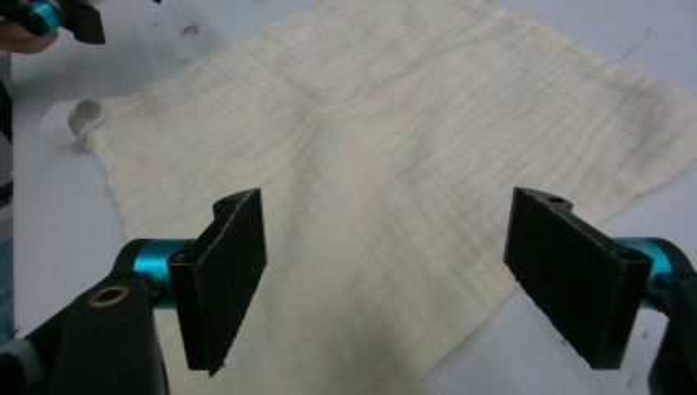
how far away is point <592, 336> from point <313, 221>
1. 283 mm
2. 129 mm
2. 129 mm

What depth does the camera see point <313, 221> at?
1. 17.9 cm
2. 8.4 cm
1. 17.9 cm

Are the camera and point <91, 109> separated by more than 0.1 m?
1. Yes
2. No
1. Yes

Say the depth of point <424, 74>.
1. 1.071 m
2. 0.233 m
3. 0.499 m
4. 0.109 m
2. 0.233 m

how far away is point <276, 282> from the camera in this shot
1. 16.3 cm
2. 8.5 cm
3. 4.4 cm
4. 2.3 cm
1. 16.3 cm

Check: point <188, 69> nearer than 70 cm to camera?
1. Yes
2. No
1. Yes

